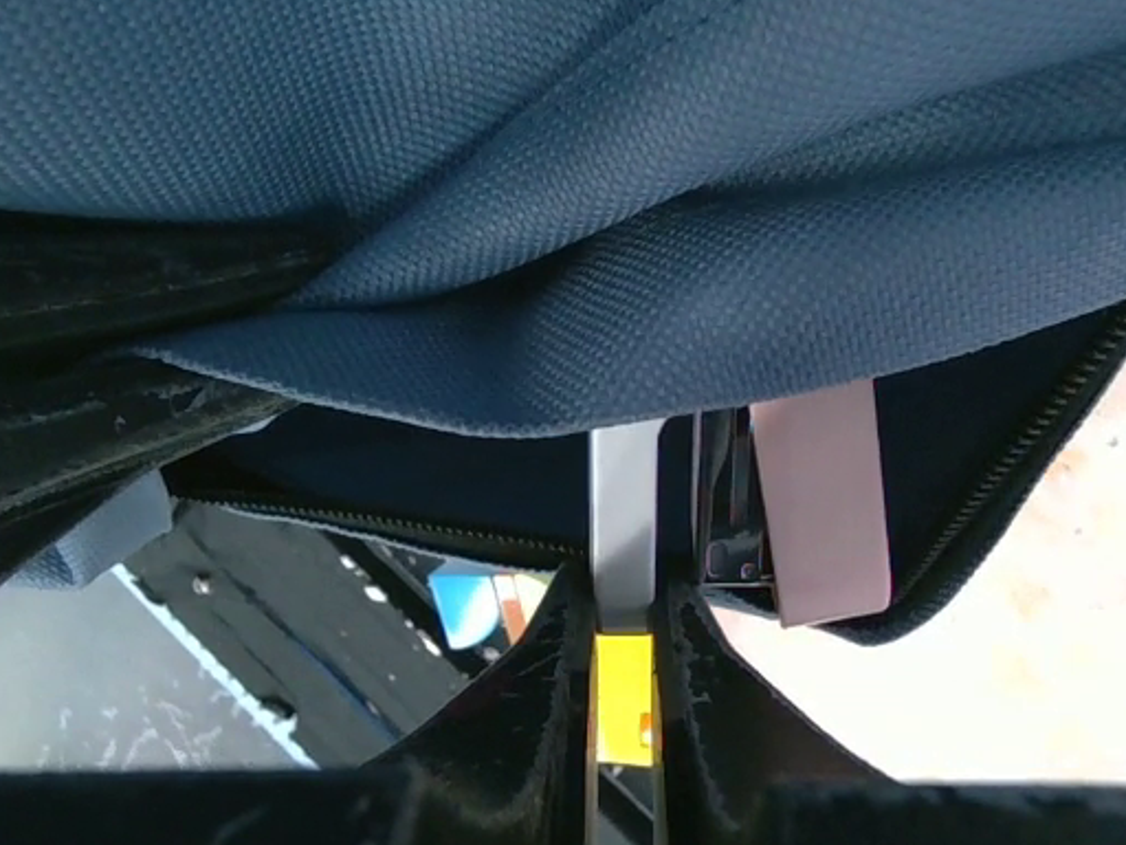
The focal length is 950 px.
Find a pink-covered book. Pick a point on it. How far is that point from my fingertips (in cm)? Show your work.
Where the fingertips would meet: at (633, 571), depth ≈ 14.9 cm
Pink-covered book: at (819, 496), depth ≈ 12.2 cm
Forward = object depth − fingertip depth = 12.2 − 14.9 = -2.7 cm
Right of the fingertips ≈ 2.5 cm
Down from the fingertips ≈ -1.3 cm
Distance = √(forward² + right² + down²) = √((-2.7)² + 2.5² + (-1.3)²) = 3.9 cm
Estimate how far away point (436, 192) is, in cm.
9.1
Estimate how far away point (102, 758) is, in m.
0.543
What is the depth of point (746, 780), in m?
0.069
